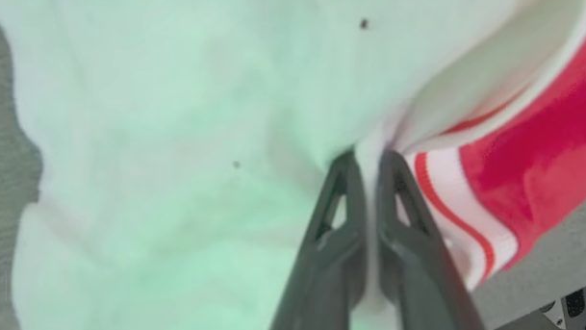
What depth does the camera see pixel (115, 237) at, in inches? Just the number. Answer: 5.3
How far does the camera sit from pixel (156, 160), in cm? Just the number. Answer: 12.3
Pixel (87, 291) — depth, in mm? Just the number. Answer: 144
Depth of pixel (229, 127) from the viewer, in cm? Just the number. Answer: 12.0
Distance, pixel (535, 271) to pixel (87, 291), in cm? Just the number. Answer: 16.2
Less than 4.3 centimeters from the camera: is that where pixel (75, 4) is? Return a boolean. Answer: False
